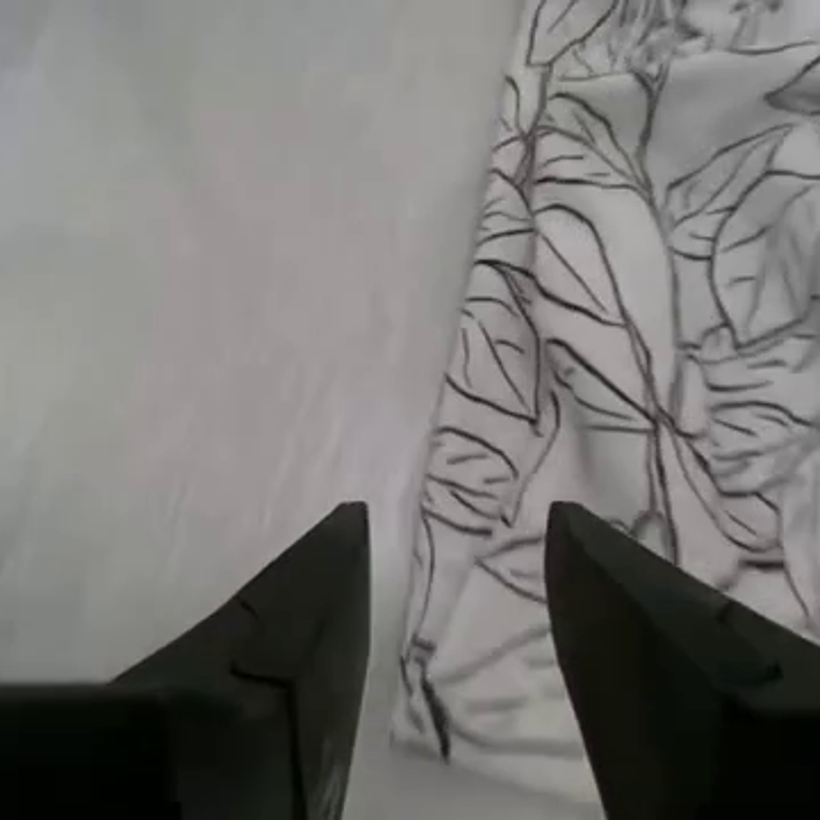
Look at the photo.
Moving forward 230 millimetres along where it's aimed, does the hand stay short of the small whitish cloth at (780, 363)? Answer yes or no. no
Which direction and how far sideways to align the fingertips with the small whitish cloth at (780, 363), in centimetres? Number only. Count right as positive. +9.7
